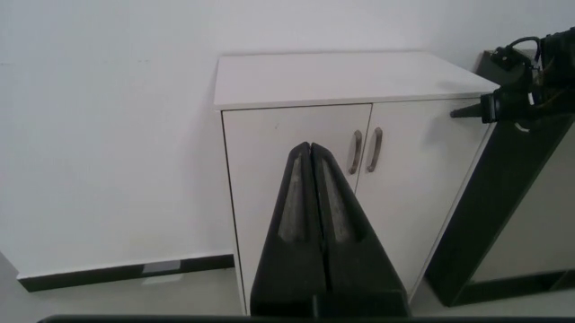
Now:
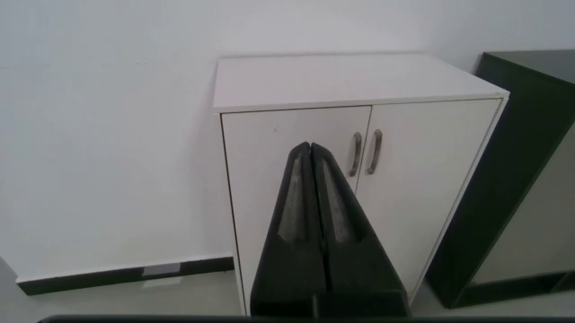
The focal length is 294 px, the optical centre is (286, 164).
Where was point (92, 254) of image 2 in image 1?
[93, 251]
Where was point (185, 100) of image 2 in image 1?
[186, 98]
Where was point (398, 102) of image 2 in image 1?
[398, 101]
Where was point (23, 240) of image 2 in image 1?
[24, 237]
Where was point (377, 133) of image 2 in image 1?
[378, 131]
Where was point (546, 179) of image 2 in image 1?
[546, 178]
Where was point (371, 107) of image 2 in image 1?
[371, 105]
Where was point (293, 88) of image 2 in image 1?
[293, 86]
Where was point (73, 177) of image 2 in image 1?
[74, 174]
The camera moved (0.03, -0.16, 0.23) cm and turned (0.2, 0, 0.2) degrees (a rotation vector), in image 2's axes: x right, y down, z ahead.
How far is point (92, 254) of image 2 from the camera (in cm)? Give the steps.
Match in image 1: (93, 251)
Lens distortion: small
Without the rotation = (93, 251) rotated by (-0.2, 0, -0.2) degrees = (93, 253)
Parallax in x = 93 − 92 = 1 px, too small to triangulate
Depth ≈ 96.0 cm
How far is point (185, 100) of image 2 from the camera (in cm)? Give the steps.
Match in image 1: (186, 98)
Lens distortion: small
Without the rotation = (186, 98) rotated by (-0.2, 0, -0.2) degrees = (186, 99)
Parallax in x = 186 − 185 = 1 px, too small to triangulate
Depth ≈ 72.1 cm
